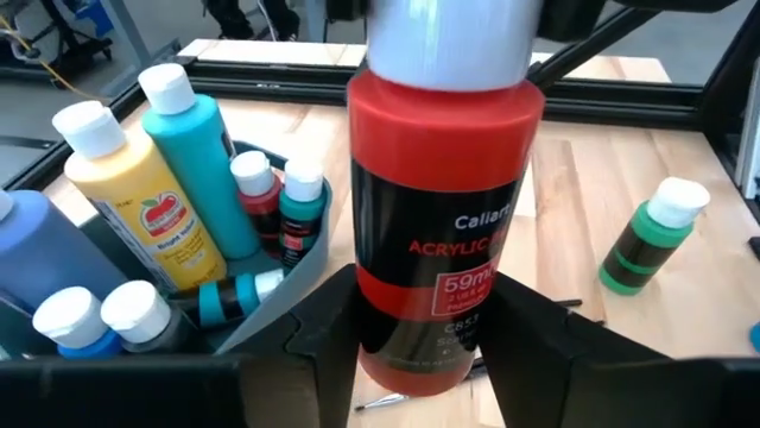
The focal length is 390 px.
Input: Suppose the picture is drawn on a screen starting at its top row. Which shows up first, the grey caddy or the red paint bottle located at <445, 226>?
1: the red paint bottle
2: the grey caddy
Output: 1: the red paint bottle
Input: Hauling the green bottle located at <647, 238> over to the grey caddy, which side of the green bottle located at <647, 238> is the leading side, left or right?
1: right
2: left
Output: 2: left
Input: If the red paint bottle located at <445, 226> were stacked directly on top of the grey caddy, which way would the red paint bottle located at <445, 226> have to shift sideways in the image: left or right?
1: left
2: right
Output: 1: left
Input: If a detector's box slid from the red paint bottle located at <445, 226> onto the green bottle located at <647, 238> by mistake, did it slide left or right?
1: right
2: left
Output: 1: right
